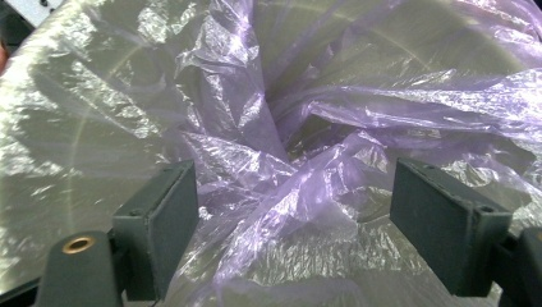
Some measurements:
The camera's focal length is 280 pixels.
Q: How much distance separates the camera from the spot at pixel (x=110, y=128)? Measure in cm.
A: Around 11.5cm.
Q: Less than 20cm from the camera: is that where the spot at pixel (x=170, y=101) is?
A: Yep.
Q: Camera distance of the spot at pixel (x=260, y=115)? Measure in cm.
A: Around 15.2cm.
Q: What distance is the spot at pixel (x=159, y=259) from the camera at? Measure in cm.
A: Around 6.7cm.
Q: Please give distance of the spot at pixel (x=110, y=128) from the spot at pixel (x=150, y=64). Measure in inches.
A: Around 1.3in.
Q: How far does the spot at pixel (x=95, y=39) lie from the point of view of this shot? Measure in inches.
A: Around 4.3in.
